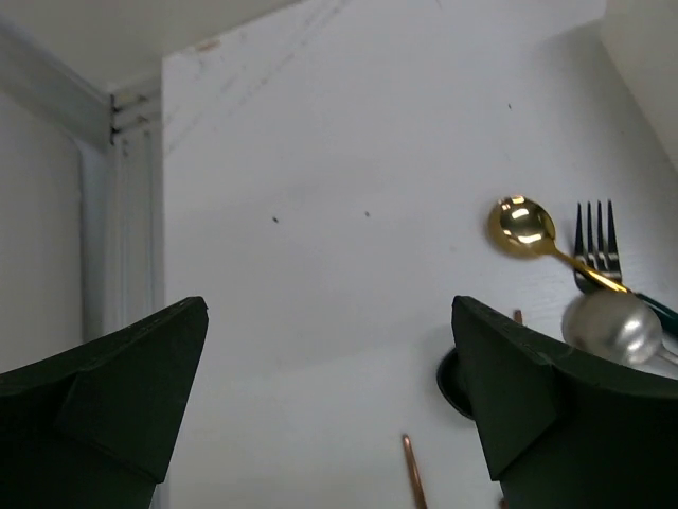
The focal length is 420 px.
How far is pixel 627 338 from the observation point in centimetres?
24.2

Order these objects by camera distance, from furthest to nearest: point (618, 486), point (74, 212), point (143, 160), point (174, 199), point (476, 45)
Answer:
point (74, 212)
point (143, 160)
point (174, 199)
point (476, 45)
point (618, 486)

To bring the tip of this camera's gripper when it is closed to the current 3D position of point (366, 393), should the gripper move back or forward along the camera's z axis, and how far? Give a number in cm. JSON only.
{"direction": "forward", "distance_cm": 14.3}

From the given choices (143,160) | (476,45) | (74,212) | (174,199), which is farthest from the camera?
(74,212)

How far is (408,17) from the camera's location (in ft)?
1.233

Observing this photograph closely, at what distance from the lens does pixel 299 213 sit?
0.350 metres

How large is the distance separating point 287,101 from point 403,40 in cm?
11.8

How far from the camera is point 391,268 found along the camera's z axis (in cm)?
31.3

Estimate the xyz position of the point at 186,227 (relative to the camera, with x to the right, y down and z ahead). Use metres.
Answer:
(-0.143, -0.030, 0.382)

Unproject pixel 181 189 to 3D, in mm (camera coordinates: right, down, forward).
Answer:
(-154, -68, 397)

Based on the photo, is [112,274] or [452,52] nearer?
[452,52]

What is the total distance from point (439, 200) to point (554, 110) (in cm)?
11.0

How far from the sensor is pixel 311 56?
0.396 m

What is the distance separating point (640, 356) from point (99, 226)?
554 millimetres

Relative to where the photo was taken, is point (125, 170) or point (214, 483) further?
point (125, 170)

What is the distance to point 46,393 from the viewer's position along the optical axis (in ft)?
0.230

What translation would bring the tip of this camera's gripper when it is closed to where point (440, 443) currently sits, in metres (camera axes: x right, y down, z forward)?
(0.070, 0.104, 0.120)

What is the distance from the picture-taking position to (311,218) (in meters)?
0.346

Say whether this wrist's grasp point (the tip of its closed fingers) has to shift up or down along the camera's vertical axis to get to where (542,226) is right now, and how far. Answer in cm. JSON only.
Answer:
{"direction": "up", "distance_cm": 3.9}

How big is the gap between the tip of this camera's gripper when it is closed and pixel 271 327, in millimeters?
189

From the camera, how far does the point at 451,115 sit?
335mm

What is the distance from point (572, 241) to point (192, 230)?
0.311m

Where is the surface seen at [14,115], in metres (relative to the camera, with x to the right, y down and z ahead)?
(-0.356, -0.158, 0.445)

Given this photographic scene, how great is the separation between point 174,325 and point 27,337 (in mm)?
362

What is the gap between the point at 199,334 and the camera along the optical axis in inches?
5.63

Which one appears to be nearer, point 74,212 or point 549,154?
point 549,154

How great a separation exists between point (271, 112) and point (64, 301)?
0.297 m
